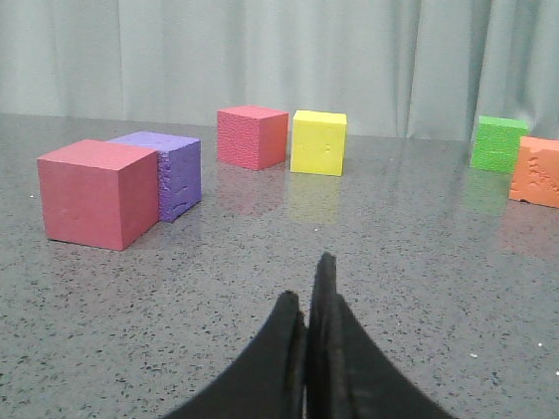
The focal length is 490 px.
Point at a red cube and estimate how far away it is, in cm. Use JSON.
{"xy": [97, 184], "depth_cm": 33.4}
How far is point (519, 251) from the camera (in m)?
0.41
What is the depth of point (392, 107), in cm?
77.7
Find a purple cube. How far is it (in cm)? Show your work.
Pixel: (179, 151)
Endpoints: (149, 133), (195, 203)
Size in the image = sqrt((195 - 149)^2 + (203 - 133)^2) = 84 px
Actual size ≈ 7.3 cm
Depth = focal length * actual size / size in the image = 490 * 7.3 / 84 = 42.6 cm
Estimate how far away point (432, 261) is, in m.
0.37
